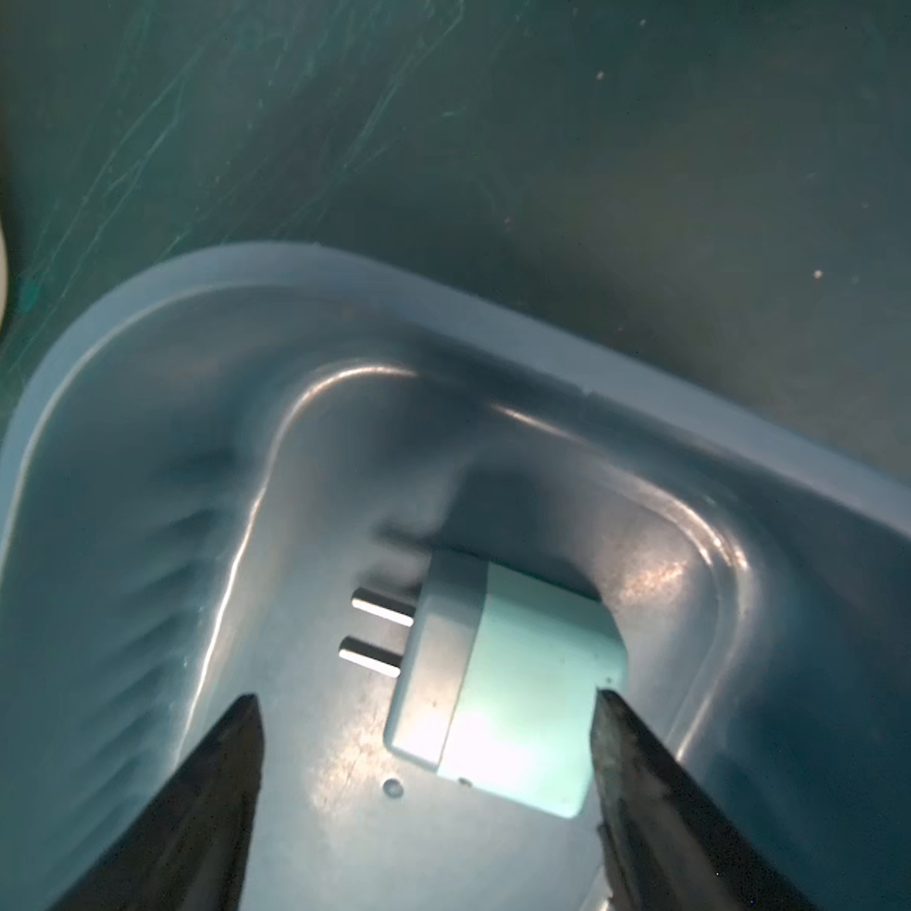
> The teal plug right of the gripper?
Yes.
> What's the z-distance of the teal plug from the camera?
The camera sees the teal plug at a depth of 11.4 centimeters.
